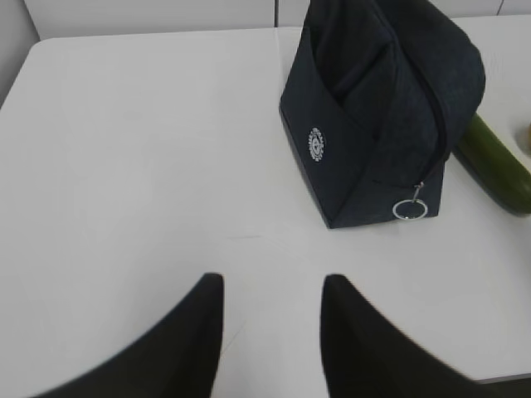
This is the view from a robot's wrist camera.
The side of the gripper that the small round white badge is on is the right.
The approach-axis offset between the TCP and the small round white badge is 0.268 metres.
